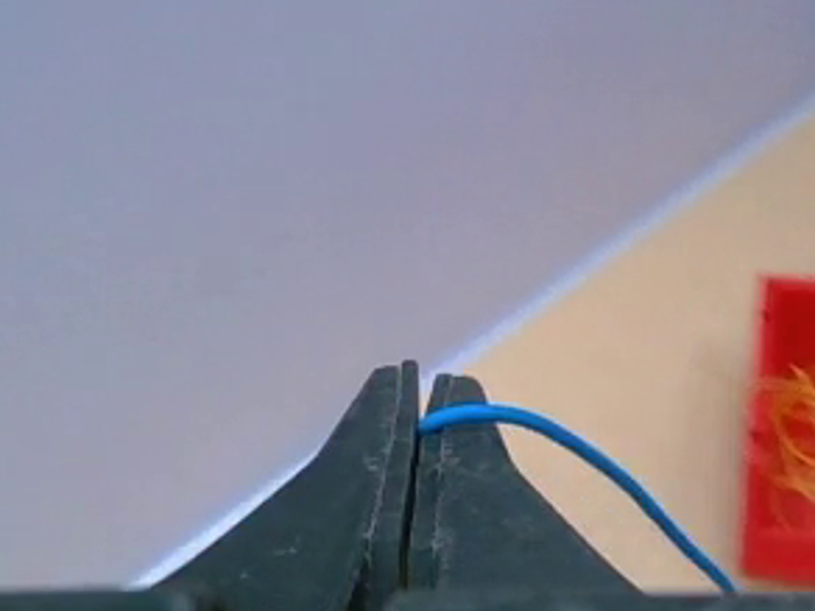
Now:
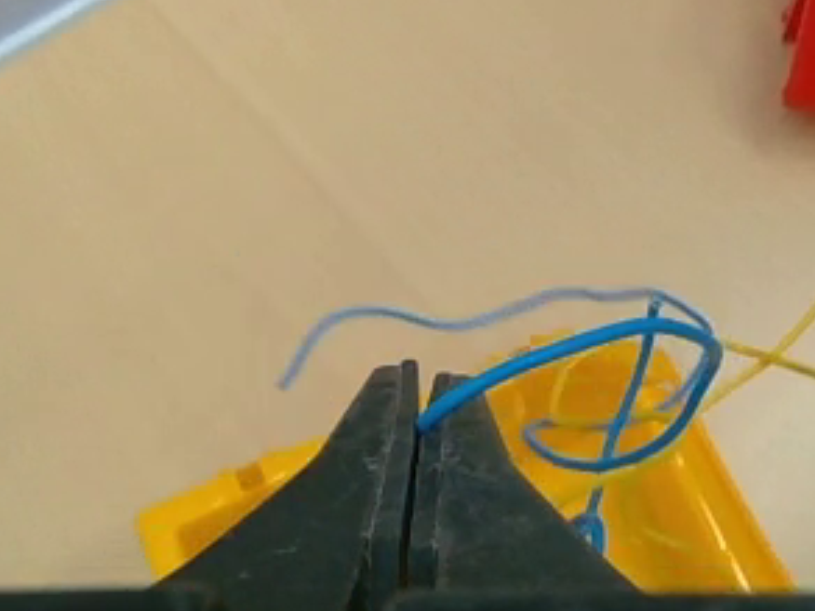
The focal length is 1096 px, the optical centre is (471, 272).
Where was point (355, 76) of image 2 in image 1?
hidden
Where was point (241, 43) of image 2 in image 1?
hidden
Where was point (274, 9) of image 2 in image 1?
hidden
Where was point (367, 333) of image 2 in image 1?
out of view
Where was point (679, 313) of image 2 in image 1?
out of view
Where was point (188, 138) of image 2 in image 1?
out of view
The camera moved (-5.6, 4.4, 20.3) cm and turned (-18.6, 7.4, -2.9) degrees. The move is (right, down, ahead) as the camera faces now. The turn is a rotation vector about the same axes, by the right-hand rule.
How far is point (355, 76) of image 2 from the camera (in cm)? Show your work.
Same point in image 1: hidden, so can't triangulate
Estimated depth ≈ 47.7 cm
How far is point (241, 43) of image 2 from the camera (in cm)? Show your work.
Same point in image 1: hidden, so can't triangulate
Estimated depth ≈ 48.6 cm
